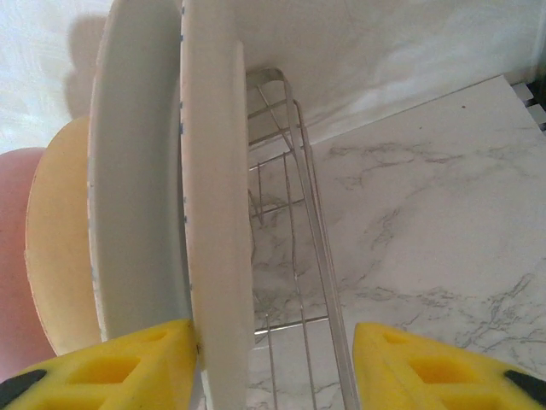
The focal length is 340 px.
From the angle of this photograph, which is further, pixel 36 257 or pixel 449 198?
pixel 449 198

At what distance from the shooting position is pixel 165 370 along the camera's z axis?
0.070m

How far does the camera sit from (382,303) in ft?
0.856

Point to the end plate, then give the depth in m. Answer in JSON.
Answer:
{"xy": [213, 213], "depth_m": 0.091}

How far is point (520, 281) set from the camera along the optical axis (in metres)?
0.228

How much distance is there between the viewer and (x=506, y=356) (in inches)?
8.37

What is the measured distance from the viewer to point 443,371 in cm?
7.1

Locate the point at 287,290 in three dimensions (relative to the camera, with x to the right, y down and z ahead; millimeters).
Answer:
(13, 74, 301)

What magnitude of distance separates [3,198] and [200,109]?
7.40 inches

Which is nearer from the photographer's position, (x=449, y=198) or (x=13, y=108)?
(x=449, y=198)

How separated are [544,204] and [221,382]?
26.4 centimetres

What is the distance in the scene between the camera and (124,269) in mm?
95

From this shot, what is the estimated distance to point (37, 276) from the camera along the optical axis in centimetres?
15.5

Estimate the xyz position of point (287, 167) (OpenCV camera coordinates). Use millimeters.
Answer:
(15, -43, 362)

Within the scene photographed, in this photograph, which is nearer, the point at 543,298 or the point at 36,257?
the point at 36,257

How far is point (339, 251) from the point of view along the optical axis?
29.6 centimetres

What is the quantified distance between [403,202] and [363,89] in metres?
0.112

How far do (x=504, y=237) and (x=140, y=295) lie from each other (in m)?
0.255
